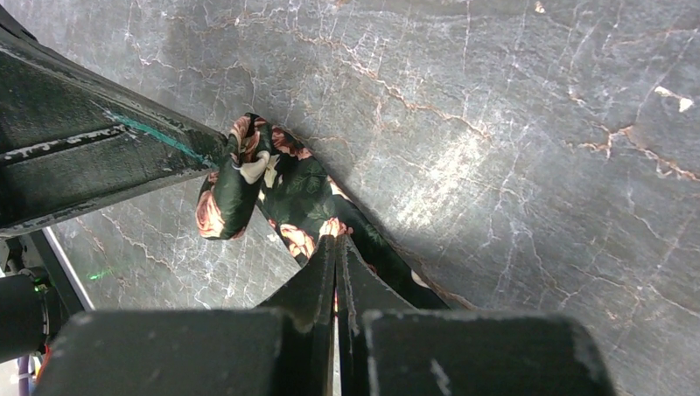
> Taking depth into account, what's the distance between the spot at 272,99 and the spot at 487,356? I need it in centimetres. Digits only.
16.1
> What's the depth of the spot at 272,99 in this frame? I need it in centimetres. Digits only.
17.3
> please estimate depth for the spot at 467,85
I need it in centimetres. Digits only.
12.9
